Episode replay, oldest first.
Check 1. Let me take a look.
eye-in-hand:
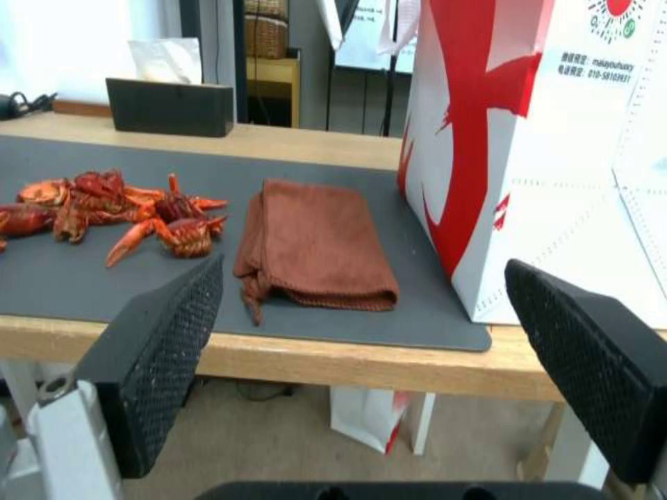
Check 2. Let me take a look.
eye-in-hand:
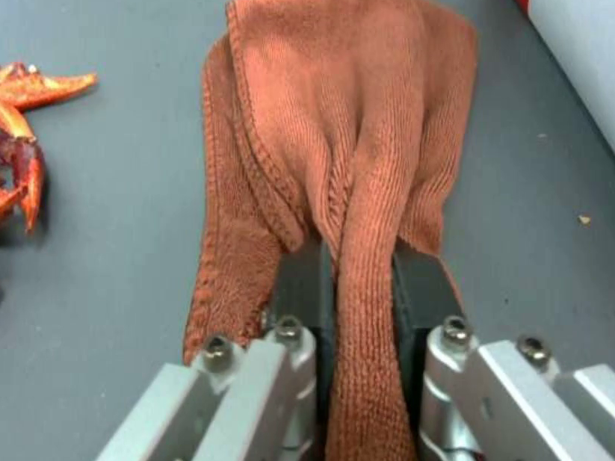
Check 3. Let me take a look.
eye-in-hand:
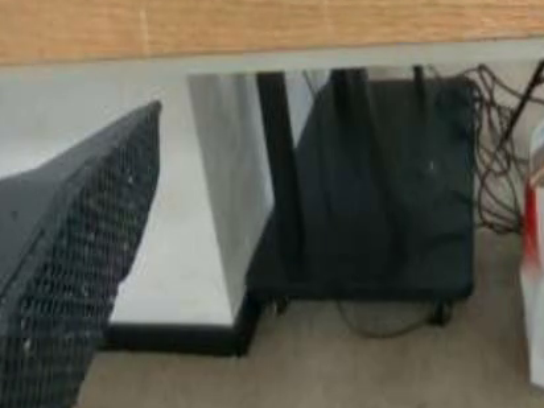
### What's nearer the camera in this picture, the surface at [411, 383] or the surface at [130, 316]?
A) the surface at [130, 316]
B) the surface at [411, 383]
B

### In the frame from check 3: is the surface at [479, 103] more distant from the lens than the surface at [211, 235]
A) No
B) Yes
B

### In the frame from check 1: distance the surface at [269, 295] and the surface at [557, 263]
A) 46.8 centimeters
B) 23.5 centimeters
B

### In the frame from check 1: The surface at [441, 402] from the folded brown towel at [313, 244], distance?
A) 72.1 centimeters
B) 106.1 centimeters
B

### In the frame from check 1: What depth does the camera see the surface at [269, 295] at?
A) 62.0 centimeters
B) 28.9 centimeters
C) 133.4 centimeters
B

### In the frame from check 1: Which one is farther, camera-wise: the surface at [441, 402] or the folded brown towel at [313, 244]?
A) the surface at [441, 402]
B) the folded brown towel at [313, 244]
A

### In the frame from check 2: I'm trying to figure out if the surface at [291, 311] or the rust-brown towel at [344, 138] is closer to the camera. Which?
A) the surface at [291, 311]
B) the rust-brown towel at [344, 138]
A

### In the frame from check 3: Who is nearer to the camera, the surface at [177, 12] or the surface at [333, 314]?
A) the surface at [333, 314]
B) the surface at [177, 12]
B

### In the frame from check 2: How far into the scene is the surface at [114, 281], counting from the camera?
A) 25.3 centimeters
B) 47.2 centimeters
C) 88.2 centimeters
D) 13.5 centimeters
D

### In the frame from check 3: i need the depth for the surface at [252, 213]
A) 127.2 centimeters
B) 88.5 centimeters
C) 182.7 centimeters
A

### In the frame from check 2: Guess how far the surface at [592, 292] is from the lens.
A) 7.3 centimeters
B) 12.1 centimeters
B

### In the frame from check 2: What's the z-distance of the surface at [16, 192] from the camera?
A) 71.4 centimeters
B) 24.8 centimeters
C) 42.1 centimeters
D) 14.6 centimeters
D

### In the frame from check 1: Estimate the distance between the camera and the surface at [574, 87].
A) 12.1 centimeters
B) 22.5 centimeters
B

